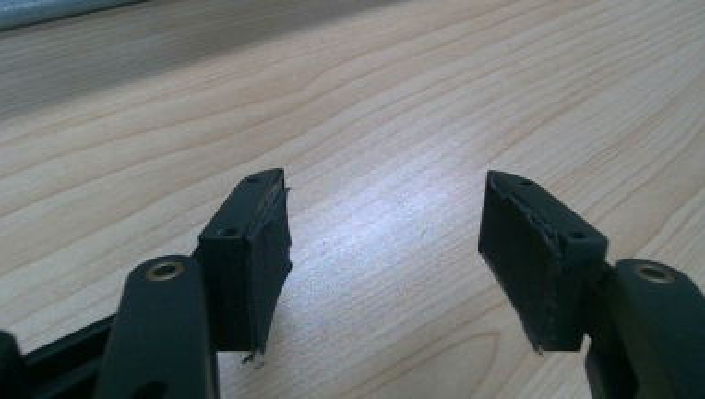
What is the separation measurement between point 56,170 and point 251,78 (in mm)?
79

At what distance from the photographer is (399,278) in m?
0.138

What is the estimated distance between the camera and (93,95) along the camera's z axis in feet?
0.502

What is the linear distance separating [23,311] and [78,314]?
1.4 centimetres

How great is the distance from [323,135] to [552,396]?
123mm

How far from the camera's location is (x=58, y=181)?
134 millimetres

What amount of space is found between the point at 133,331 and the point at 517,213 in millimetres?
79

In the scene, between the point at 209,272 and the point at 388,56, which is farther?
the point at 388,56

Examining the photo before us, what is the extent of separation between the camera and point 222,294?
0.258ft

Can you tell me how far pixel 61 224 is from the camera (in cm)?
12.7

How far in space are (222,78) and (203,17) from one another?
3.9 cm

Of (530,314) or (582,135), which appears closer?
(530,314)

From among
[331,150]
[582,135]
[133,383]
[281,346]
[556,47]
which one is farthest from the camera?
[556,47]

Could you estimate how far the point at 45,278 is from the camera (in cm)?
11.8

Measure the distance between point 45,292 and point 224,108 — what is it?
3.40 inches

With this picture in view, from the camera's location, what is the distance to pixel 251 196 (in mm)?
91

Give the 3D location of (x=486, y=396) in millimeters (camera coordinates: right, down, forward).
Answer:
(42, 61, 122)

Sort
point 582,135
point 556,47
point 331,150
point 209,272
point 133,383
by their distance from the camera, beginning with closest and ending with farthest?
point 133,383
point 209,272
point 331,150
point 582,135
point 556,47

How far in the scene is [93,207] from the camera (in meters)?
0.131

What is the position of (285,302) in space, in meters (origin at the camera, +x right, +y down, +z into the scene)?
(-0.021, 0.033, 0.127)

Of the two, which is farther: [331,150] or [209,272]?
[331,150]

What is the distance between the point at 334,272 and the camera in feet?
0.442

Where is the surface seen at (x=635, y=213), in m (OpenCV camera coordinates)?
(0.124, 0.006, 0.171)
